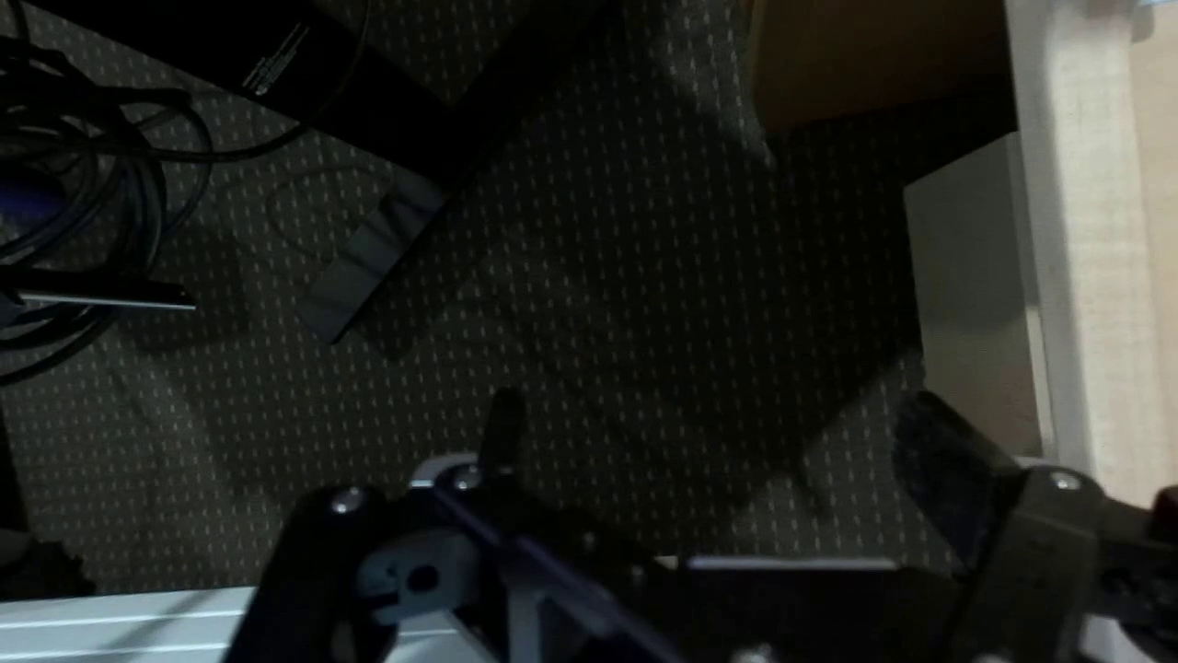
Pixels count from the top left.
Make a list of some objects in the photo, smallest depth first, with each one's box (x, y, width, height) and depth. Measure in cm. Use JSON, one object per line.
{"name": "coiled black cable", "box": [0, 0, 373, 387], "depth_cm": 31.4}
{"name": "black metal stand", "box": [29, 0, 591, 343], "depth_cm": 46.4}
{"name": "white panel", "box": [905, 134, 149, 323], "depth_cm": 59.3}
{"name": "brown cardboard box", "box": [746, 0, 263, 132], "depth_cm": 59.9}

